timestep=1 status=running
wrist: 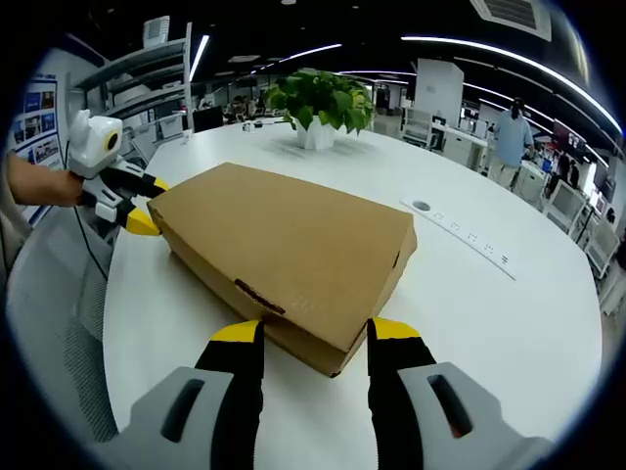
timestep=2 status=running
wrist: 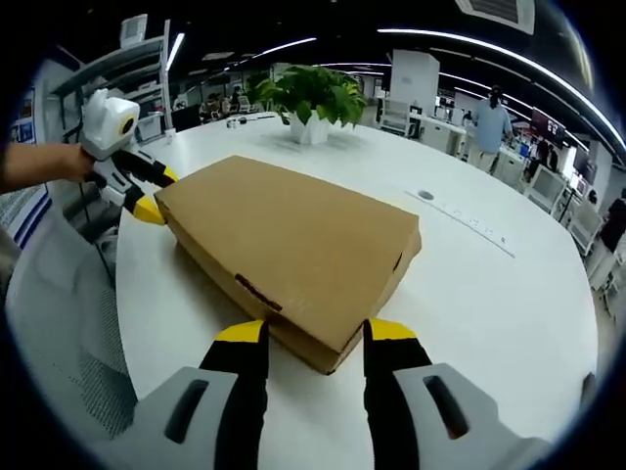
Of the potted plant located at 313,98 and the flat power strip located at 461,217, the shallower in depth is the flat power strip.
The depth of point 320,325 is 3.8 in.
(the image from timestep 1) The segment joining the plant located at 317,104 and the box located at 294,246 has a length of 22.6 in.
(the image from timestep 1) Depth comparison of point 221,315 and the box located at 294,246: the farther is point 221,315.
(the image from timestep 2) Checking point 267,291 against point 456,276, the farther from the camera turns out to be point 456,276.
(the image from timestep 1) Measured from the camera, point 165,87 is 77.5 in away.
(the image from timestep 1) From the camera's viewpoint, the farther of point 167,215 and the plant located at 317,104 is the plant located at 317,104.
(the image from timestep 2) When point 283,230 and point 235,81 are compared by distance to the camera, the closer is point 283,230.
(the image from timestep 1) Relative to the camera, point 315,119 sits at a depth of 23.6 in.
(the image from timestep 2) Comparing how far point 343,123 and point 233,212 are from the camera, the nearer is point 233,212.
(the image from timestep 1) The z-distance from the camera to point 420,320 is 7.5 in.
